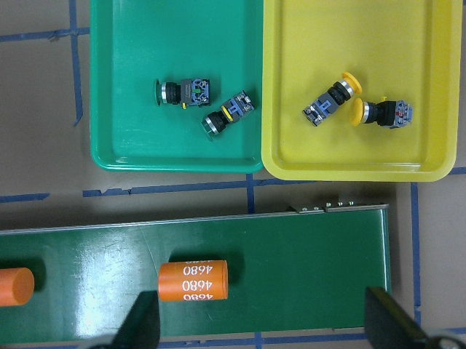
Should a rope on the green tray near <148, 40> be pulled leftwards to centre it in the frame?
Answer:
No.
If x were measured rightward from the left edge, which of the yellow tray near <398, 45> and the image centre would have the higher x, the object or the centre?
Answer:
The object.
